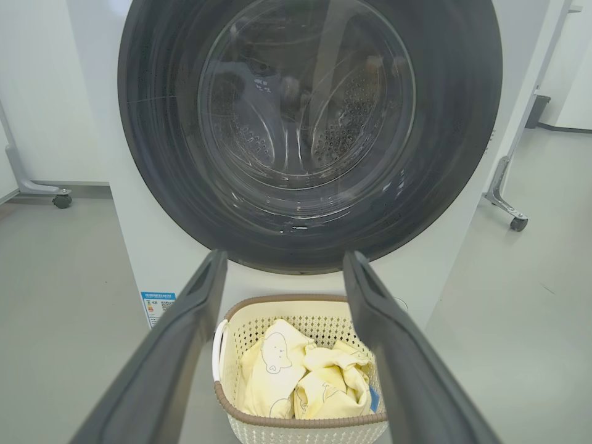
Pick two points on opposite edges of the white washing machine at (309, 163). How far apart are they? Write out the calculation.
Real size ≈ 57.0 cm
Edges: (105, 163), (491, 163)
Size in the image = 491 − 105 = 386 px
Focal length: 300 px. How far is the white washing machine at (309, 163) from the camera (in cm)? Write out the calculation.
Depth = focal length × real size / size in the image = 300 × 57.0 / 386 = 44.3 cm
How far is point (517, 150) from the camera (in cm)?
209.2
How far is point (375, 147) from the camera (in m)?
0.451
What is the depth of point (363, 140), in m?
0.454
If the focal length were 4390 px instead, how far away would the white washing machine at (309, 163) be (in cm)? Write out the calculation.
Depth = focal length × real size / size in the image = 4390 × 57.0 / 386 = 648.3 cm
